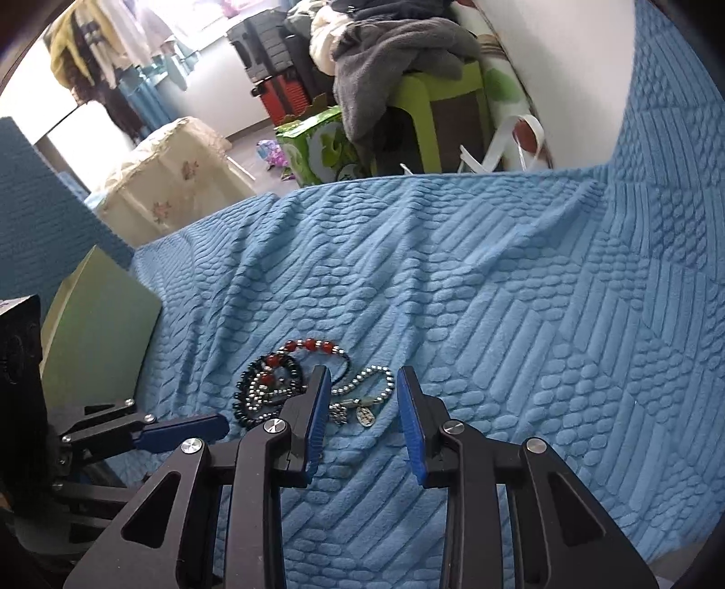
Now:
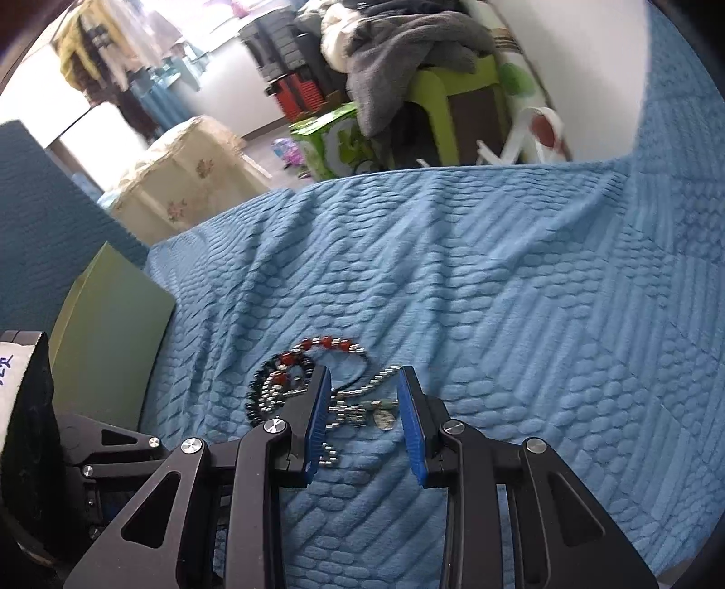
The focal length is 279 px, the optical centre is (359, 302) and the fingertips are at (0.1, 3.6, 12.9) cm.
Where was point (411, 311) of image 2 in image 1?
[390, 314]
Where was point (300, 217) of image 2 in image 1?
[284, 223]
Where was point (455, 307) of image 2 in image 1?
[431, 310]
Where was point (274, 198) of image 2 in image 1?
[259, 202]
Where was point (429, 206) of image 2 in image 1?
[408, 213]
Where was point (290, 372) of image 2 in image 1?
[275, 373]
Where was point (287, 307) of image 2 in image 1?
[271, 310]
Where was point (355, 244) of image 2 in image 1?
[337, 250]
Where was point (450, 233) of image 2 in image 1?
[428, 239]
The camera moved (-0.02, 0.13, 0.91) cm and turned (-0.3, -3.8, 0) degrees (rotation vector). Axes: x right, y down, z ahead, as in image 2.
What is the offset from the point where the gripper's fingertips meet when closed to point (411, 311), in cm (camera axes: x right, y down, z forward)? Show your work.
Same point in image 1: (390, 314)
Lens distortion: small
Corrected for the turn = (390, 314) rotated by (0.3, 3.8, 0) degrees = (409, 313)
Disparity in x = 409 - 411 = -2 px, too small to triangulate
Depth ≈ 16.1 cm
Right of the camera = (x - centre x) * depth / focal length = (411 - 359) * 16.1 / 279 = 3.0 cm
Down from the camera = (y - centre y) * depth / focal length = (311 - 302) * 16.1 / 279 = 0.5 cm
Offset = (right, down, depth) - fingertips = (3.0, 0.5, 16.1) - (0.1, 3.6, 12.9) = (2.9, -3.1, 3.2) cm
Between the fingers? no
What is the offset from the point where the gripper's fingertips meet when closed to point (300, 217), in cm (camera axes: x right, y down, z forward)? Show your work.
Same point in image 1: (284, 223)
Lens distortion: small
Corrected for the turn = (284, 223) rotated by (0.3, 3.8, 0) degrees = (303, 223)
Disparity in y = 223 - 217 = 6 px, too small to triangulate
Depth ≈ 23.4 cm
Right of the camera ≈ -5.2 cm
Down from the camera ≈ -7.5 cm
Offset = (right, down, depth) - fingertips = (-5.2, -7.5, 23.4) - (0.1, 3.6, 12.9) = (-5.3, -11.1, 10.5) cm
Between the fingers? no
